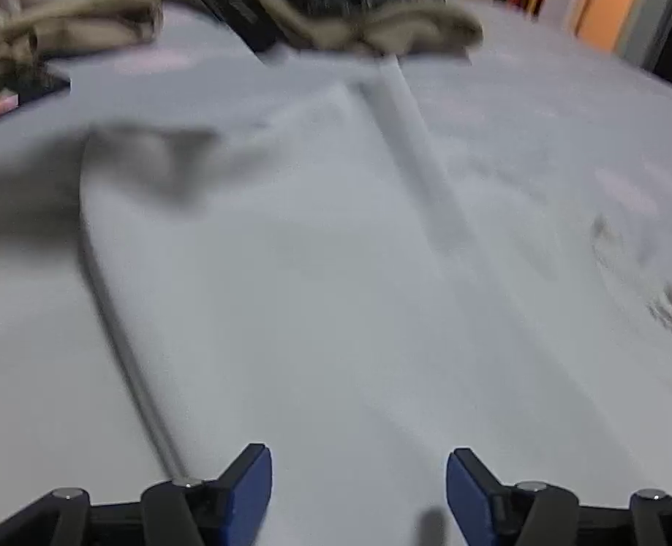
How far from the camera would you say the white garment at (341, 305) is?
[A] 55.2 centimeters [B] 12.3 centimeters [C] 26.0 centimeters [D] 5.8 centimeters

C

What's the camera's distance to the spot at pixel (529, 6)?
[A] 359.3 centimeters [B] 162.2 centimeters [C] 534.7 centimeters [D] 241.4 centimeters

A

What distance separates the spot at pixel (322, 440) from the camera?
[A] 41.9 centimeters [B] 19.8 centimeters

B

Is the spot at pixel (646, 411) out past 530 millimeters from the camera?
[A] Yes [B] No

B

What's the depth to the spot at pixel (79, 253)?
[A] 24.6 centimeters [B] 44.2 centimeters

A

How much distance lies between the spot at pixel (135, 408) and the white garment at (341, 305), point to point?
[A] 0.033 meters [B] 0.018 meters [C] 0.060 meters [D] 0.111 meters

D

